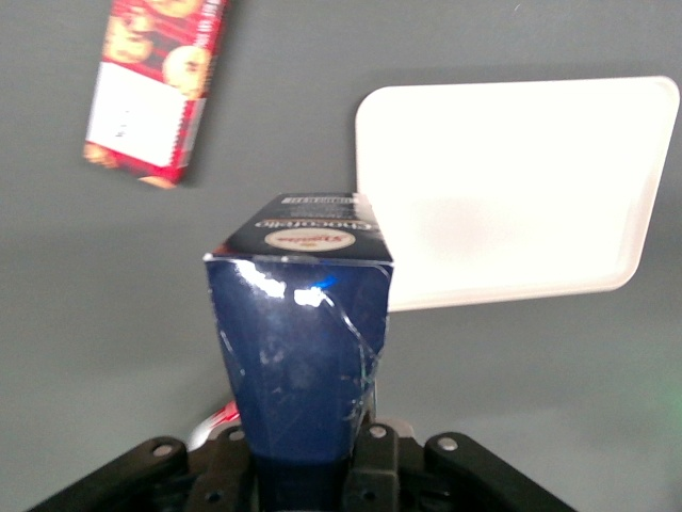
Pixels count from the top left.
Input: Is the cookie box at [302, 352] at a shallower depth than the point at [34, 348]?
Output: yep
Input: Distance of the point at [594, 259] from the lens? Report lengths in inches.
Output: 19.6 inches
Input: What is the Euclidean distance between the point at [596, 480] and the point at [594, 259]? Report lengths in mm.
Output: 379 millimeters
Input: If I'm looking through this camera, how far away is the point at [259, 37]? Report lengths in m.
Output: 0.369 meters
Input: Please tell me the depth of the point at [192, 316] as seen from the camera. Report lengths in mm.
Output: 470 millimeters
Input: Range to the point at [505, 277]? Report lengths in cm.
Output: 49.4 centimeters
